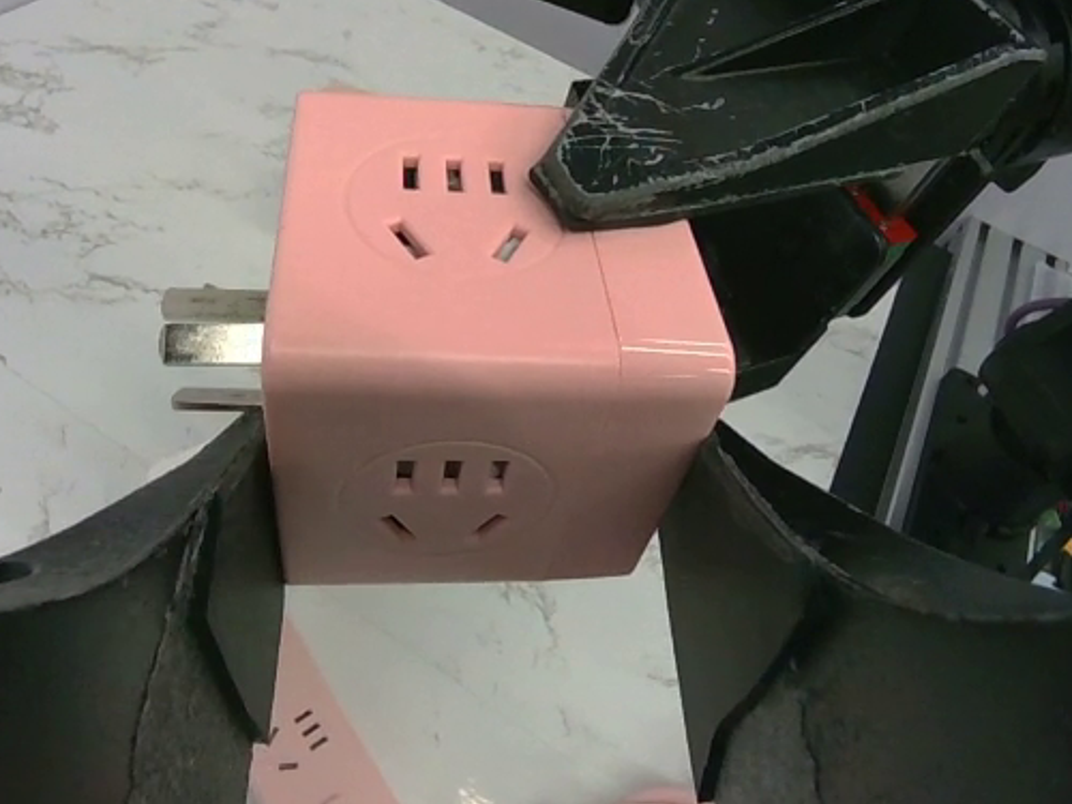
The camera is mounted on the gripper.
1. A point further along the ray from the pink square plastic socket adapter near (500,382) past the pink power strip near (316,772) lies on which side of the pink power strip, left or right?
Left
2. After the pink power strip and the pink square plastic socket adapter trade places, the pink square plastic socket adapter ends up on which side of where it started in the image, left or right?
Left
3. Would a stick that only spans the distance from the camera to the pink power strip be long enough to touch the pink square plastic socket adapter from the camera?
Yes
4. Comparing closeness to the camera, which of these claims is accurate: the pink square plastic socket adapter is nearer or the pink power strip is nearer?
The pink square plastic socket adapter is nearer
